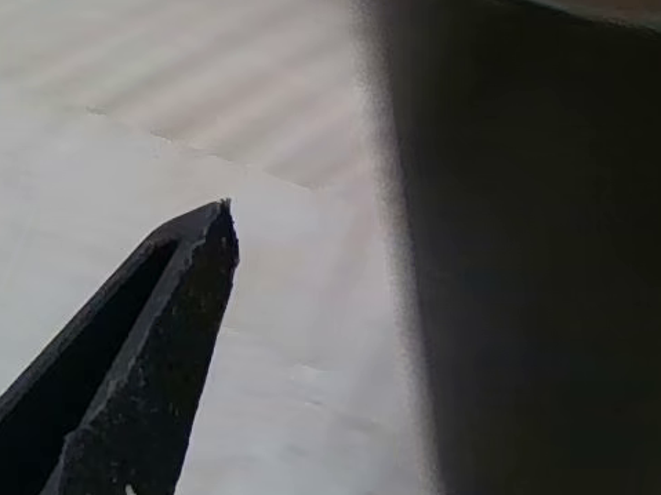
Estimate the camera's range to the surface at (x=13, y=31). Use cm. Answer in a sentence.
Relative to the camera, the surface at (x=13, y=31) sits at a depth of 36.0 centimetres.

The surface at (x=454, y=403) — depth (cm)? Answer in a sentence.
Relative to the camera, the surface at (x=454, y=403) sits at a depth of 15.3 centimetres.

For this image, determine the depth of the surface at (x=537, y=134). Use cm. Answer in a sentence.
The camera sees the surface at (x=537, y=134) at a depth of 9.9 centimetres.

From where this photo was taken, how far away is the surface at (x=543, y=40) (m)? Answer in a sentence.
The estimated depth of the surface at (x=543, y=40) from the camera is 0.091 metres.

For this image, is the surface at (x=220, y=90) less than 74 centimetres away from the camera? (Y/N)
Y

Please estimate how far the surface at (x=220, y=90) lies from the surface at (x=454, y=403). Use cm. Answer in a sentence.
A string stretched from the surface at (x=220, y=90) to the surface at (x=454, y=403) would measure 19.1 centimetres.

